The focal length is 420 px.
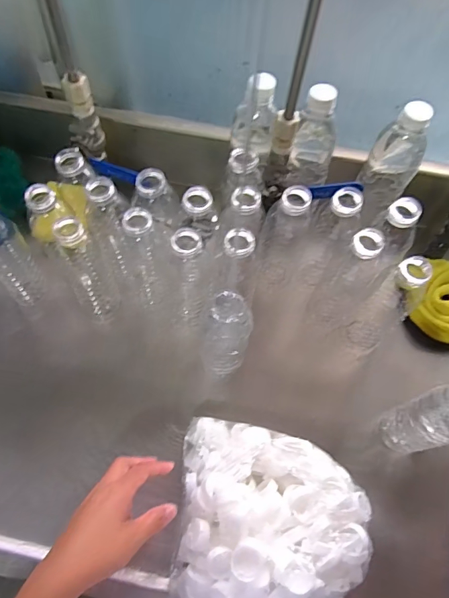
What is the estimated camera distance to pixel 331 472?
1.454 feet

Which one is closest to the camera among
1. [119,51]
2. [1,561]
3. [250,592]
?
[250,592]

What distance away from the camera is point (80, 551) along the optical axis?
319 millimetres

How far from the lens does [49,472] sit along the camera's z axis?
0.502 meters

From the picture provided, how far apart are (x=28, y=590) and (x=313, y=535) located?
27.0cm

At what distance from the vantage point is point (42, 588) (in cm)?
29.5

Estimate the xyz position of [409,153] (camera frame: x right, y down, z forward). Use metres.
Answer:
(0.219, -0.168, 0.535)

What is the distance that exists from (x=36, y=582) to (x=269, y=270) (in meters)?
0.486

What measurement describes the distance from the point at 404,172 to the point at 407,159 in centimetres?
3.2

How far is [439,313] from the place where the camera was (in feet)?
1.939

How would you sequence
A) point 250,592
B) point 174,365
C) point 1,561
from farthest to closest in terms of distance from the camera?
1. point 174,365
2. point 1,561
3. point 250,592

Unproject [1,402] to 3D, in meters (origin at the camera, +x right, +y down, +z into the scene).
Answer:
(-0.308, 0.145, 0.548)

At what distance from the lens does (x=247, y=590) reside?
37.2cm

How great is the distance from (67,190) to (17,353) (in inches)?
9.36

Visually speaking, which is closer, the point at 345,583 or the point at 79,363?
the point at 345,583

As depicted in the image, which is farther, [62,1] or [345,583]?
[62,1]

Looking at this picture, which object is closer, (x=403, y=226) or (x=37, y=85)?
(x=403, y=226)

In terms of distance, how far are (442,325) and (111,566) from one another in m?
0.510

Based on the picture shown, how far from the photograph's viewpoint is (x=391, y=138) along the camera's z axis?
55.3cm

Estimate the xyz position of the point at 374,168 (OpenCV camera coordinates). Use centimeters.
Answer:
(18.8, -16.0, 56.6)

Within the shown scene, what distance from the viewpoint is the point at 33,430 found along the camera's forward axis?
529 millimetres

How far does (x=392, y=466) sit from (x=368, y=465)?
3.0 centimetres

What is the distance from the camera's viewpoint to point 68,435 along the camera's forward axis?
1.746ft
